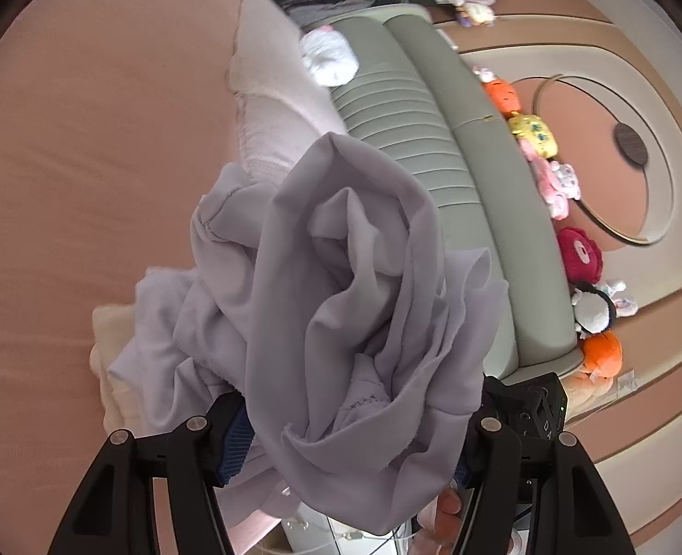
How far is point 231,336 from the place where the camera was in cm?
9.5

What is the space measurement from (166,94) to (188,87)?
5.7cm

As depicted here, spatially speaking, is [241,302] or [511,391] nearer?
[241,302]

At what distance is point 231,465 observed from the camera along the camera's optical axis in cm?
6.8

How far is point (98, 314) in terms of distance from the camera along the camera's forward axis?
15.6cm

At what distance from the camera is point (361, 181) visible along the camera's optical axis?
8.7 cm

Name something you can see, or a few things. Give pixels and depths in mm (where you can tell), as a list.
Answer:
- white rolled cloth (331, 62): 670 mm
- peach bed sheet (93, 161)
- grey-green headboard (439, 129): 733 mm
- cream cloth (111, 341)
- pale lavender garment (347, 277)

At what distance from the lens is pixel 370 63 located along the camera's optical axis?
771 mm

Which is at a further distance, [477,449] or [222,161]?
[222,161]

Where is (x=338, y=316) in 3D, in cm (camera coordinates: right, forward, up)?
(-0.1, 7.9, -1.1)

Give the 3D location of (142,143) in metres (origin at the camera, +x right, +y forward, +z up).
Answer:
(-0.213, 0.227, 0.147)

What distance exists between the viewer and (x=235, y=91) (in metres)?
0.41

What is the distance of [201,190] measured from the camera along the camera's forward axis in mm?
307

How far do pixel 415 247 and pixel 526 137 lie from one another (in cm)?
94.4

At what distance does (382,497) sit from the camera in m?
0.07

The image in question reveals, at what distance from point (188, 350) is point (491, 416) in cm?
11.1

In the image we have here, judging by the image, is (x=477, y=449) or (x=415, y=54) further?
(x=415, y=54)

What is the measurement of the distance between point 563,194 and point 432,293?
0.92m
